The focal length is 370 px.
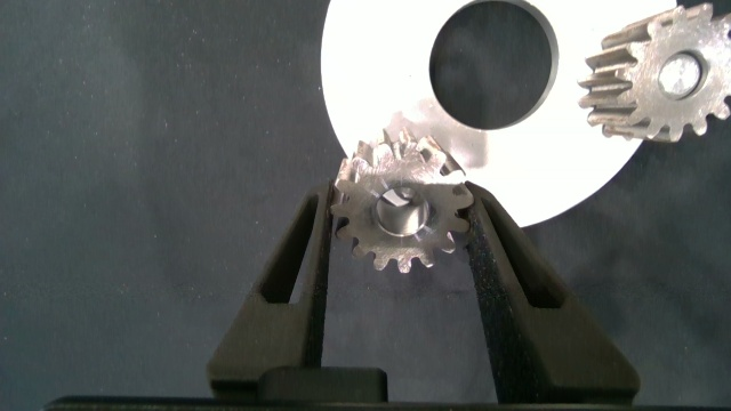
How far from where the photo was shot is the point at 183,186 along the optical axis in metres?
0.17

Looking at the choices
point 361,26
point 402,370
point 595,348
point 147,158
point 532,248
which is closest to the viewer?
point 595,348

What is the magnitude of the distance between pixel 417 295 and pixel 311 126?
0.10 m

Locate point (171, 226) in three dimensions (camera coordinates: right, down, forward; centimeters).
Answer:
(-9.4, 1.0, 18.0)

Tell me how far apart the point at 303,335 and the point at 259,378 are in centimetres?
1.0

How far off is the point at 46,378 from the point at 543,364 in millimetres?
262

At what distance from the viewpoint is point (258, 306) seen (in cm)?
7.5

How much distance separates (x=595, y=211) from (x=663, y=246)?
0.122 ft

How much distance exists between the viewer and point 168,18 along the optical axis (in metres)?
0.16

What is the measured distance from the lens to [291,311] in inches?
2.90

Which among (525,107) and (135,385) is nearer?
(525,107)

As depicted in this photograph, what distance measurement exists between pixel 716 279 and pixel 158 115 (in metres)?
0.27

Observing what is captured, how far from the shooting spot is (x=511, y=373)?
0.08 meters

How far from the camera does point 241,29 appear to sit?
156mm

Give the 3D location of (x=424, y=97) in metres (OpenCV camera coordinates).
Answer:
(0.024, -0.044, 0.152)

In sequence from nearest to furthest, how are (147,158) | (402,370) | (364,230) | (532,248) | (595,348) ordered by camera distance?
(595,348)
(532,248)
(364,230)
(147,158)
(402,370)

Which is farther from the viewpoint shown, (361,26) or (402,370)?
(402,370)

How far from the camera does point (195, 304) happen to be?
0.19 meters

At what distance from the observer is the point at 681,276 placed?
6.82 inches

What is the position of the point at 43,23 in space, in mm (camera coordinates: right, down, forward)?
(-139, -79, 160)

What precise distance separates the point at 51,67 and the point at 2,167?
0.06m

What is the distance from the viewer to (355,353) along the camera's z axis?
0.19 meters

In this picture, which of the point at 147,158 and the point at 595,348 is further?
the point at 147,158
